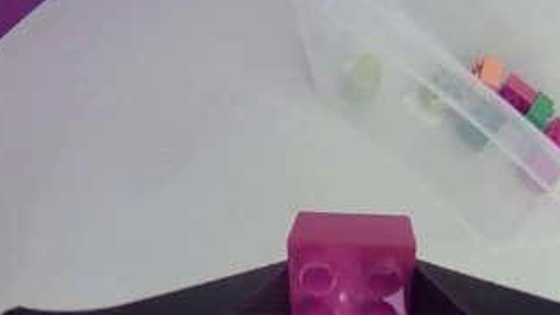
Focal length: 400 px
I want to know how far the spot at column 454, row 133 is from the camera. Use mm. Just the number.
337
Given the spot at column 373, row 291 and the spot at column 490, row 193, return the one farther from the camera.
spot at column 490, row 193
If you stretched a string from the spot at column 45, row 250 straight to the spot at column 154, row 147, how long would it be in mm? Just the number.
153
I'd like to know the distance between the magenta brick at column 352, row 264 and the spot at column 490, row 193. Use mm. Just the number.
273
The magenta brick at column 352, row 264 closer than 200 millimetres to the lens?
yes
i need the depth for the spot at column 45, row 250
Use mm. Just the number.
340
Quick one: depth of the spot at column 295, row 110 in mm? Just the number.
361
